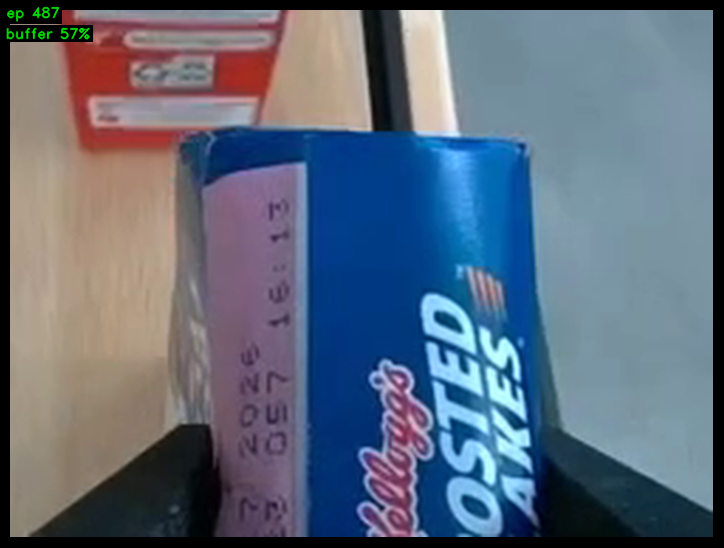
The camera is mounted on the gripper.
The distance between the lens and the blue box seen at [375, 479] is 8 centimeters.
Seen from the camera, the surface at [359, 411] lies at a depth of 8 centimeters.
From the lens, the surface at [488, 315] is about 9 centimeters away.
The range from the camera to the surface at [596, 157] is 133 centimeters.
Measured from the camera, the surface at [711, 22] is 147 centimeters away.
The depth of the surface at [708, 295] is 131 centimeters.
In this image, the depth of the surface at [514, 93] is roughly 132 centimeters.
